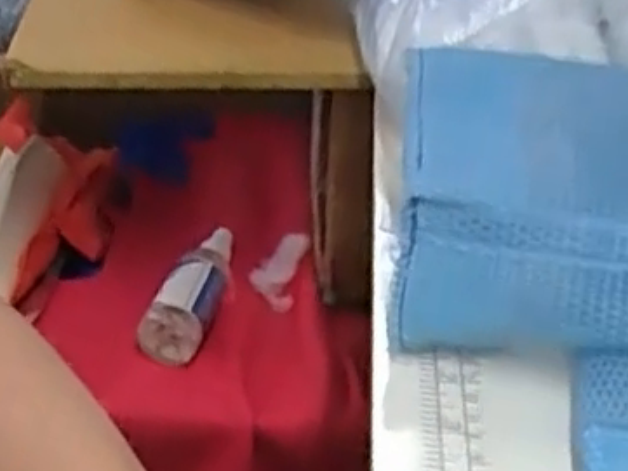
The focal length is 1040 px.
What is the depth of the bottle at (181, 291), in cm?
66.6
